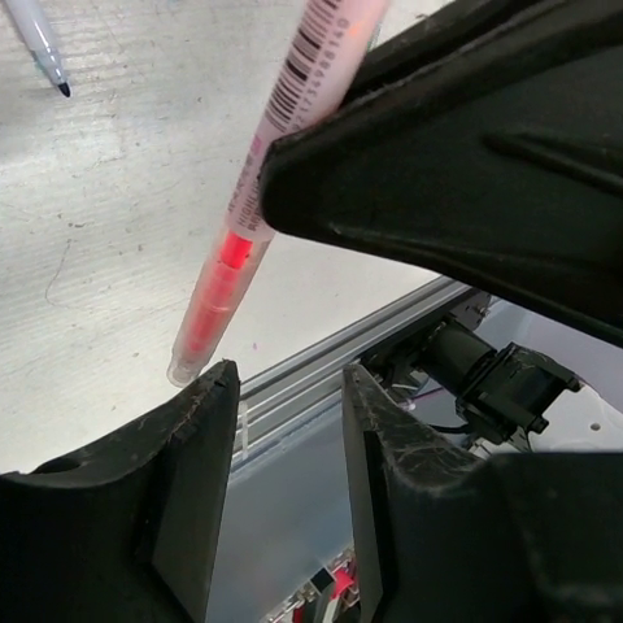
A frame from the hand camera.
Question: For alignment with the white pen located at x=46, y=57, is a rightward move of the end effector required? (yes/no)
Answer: No

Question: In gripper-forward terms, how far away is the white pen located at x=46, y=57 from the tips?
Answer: 92 millimeters

